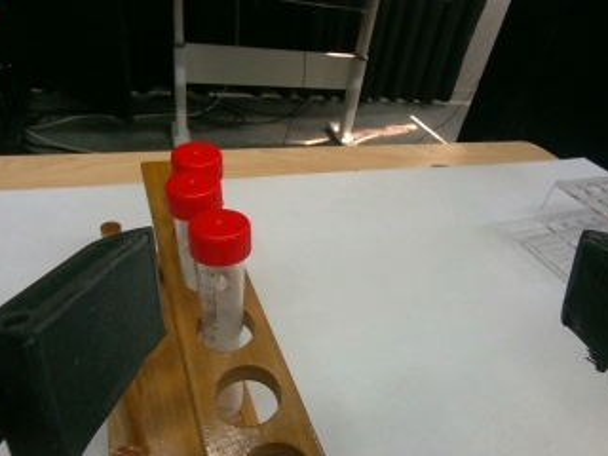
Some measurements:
Operator: Report the depth difference of the spot at pixel (x=582, y=75) with respect to the spot at pixel (x=485, y=228). Give it in centimetres. Number only.
Robot: 78.2
Operator: Report the depth difference of the spot at pixel (x=601, y=390) with respect to the spot at pixel (x=204, y=152). Give it in centimetres. Number only.
Robot: 9.5
Operator: Report the depth difference of the spot at pixel (x=384, y=94) with respect to the spot at pixel (x=29, y=141). Give it in centimetres. Number only.
Robot: 88.2
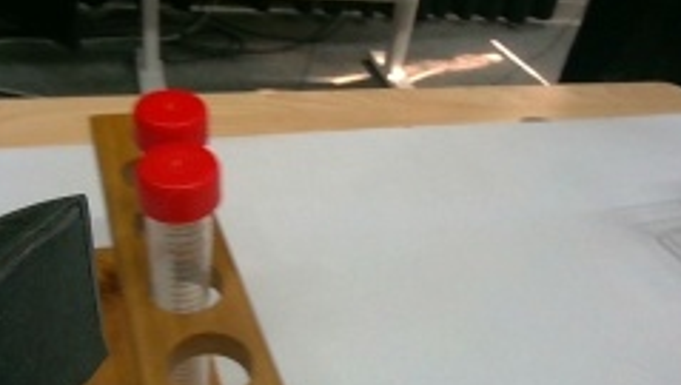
Operator: Report the depth difference of the spot at pixel (x=625, y=232) with respect to the spot at pixel (x=223, y=263). Give it in centimetres. Number only.
Robot: 20.7
Operator: Report the depth difference of the spot at pixel (x=671, y=75) with respect to the spot at pixel (x=29, y=115). Give it in centimetres. Number only.
Robot: 101.6
Operator: Report the depth difference of the spot at pixel (x=494, y=49) with respect to the spot at pixel (x=86, y=144). Give it in centimetres. Number only.
Robot: 197.1
